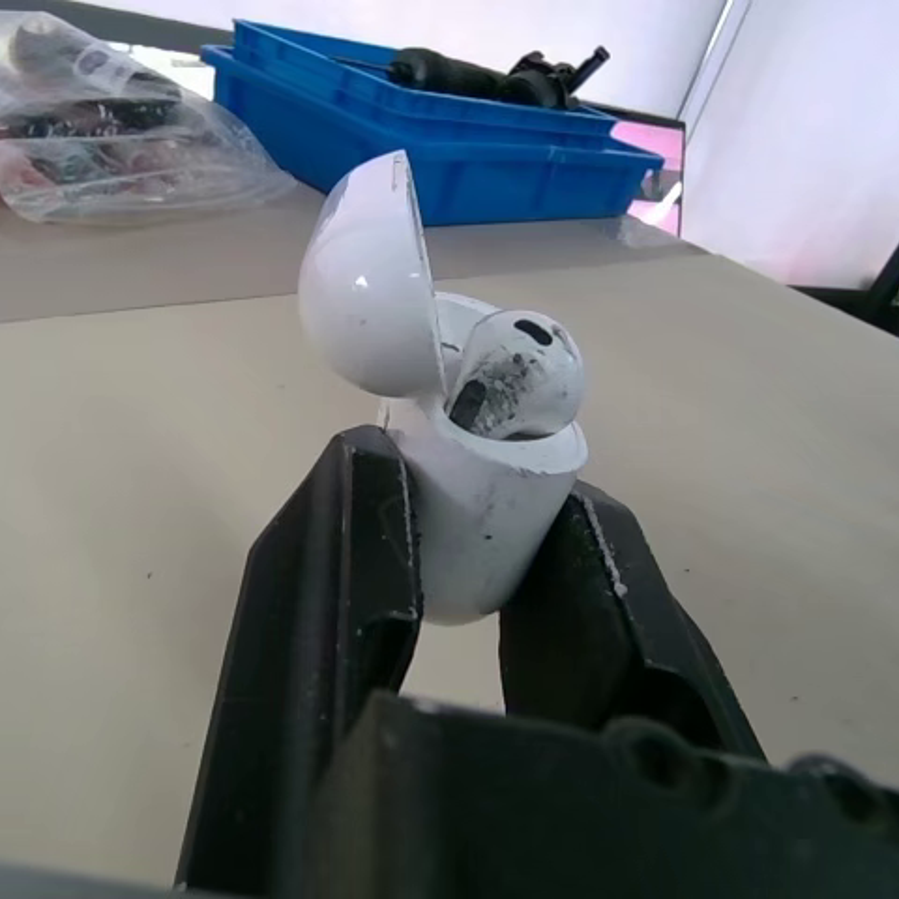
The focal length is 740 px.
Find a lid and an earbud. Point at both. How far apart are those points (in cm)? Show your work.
Lid: pixel (366, 294), depth ≈ 6.5 cm
Earbud: pixel (521, 383), depth ≈ 7.0 cm
Gap in the image plane ≈ 1.6 cm
Depth gap = 7.0 − 6.5 = 0.5 cm
Distance = √(gap in the image plane² + depth gap²) = √(1.6² + 0.5²) = 1.7 cm
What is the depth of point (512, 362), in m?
0.07
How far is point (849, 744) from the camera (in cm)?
20.6
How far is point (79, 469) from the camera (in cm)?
22.0
